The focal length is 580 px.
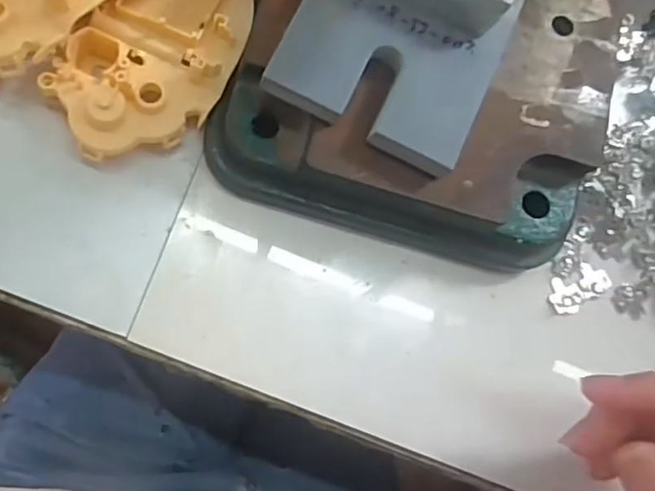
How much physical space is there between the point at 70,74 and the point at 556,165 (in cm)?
21.0

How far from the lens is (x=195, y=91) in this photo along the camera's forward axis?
0.793 ft

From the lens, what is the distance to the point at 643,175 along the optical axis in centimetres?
30.5

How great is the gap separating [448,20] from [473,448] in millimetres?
177

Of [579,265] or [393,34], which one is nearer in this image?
[393,34]

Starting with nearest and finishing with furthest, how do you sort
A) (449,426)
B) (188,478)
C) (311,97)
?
(311,97), (449,426), (188,478)

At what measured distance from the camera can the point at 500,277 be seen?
0.921 ft

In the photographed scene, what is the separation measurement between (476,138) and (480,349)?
0.10 metres

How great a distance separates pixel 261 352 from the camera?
25.3 cm

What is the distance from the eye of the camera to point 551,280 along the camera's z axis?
289 mm

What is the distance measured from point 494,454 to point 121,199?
0.19 meters

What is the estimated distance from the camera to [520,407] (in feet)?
0.90

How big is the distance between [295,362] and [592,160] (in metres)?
0.15

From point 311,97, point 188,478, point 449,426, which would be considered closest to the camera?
point 311,97

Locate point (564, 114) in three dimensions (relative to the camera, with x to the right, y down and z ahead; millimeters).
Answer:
(95, -55, 256)

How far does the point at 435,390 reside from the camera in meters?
0.27

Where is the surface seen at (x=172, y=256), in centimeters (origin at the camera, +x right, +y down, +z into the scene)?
(-6.9, 0.5, 24.7)

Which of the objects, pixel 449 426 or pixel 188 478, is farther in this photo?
pixel 188 478

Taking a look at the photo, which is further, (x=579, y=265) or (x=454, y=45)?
(x=579, y=265)

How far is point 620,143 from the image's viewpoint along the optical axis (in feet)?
1.00

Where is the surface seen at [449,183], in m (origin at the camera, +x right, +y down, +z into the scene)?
(0.045, -0.025, 0.237)

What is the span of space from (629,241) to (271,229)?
6.70 inches

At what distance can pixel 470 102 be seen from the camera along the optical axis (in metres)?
0.23
